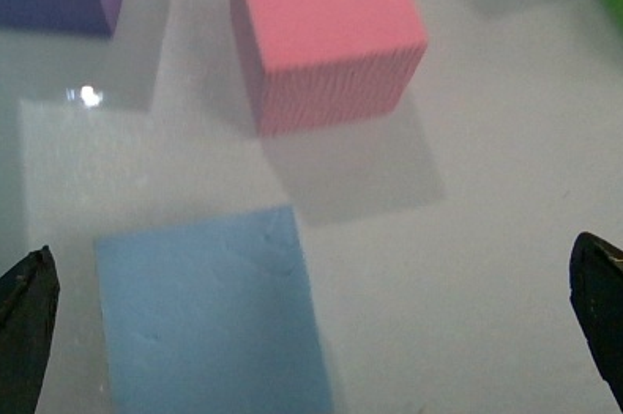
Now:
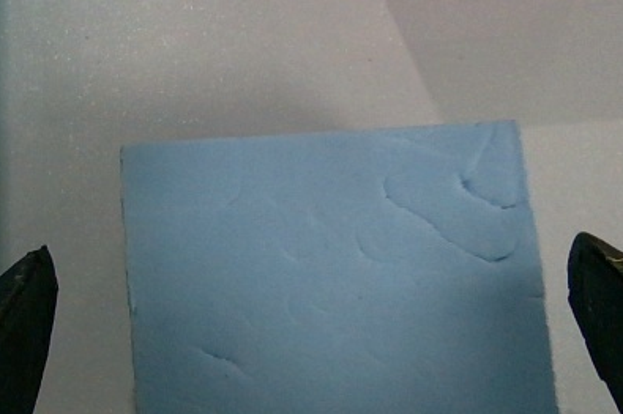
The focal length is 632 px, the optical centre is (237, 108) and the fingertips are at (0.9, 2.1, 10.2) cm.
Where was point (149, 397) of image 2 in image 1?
[114, 358]
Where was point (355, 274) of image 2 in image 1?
[212, 289]
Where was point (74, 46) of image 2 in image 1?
[69, 201]
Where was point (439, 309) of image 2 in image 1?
[254, 301]
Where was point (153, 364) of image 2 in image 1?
[116, 342]
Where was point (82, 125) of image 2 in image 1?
[75, 249]
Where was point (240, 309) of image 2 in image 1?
[156, 312]
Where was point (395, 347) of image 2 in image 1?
[233, 322]
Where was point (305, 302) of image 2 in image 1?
[188, 305]
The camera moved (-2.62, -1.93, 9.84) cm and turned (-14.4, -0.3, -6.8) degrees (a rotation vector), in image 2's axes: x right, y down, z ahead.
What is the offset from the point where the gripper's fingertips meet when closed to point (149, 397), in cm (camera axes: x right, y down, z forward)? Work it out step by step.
In image 1: (114, 358)
Lens distortion: small
Without the rotation = (114, 358) rotated by (14.4, 0.3, 6.8) degrees = (107, 173)
Disparity in y = 173 - 397 = -224 px
Pixels from centre = 173 - 108 = 65 px
Depth = (focal length * move down - pixels from centre * move ahead) / disparity = (632 * (-1.93) - 65 * 9.84) / (-224) = (-1219.76 - 639.6) / (-224) = -1859.36 / (-224) = 8.3 cm
Right of the camera = (x - centre x) * depth / focal length = (149 - 237) * 8.3 / 632 = -1.2 cm
Down from the camera = (y - centre y) * depth / focal length = (397 - 108) * 8.3 / 632 = 3.8 cm
From the fingertips = (right, down, depth) - fingertips = (-1.2, 3.8, 8.3) - (0.9, 2.1, 10.2) = (-2.1, 1.7, -1.9) cm
If I closed now, would that point be between the fingertips? maybe
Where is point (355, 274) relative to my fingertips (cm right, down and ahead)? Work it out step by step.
In image 1: (212, 289)
Lens distortion: small
Without the rotation = (212, 289) rotated by (14.4, 0.3, 6.8) degrees = (205, 122)
Disparity in y = 122 - 274 = -152 px
Pixels from centre = 122 - 108 = 14 px
Depth = (focal length * move down - pixels from centre * move ahead) / disparity = (632 * (-1.93) - 14 * 9.84) / (-152) = (-1219.76 - 137.76) / (-152) = -1357.52 / (-152) = 8.9 cm
Right of the camera = (x - centre x) * depth / focal length = (355 - 237) * 8.9 / 632 = 1.7 cm
Down from the camera = (y - centre y) * depth / focal length = (274 - 108) * 8.9 / 632 = 2.3 cm
From the fingertips = (right, down, depth) - fingertips = (1.7, 2.3, 8.9) - (0.9, 2.1, 10.2) = (0.8, 0.2, -1.3) cm
If I closed now, would that point be between the fingertips? yes
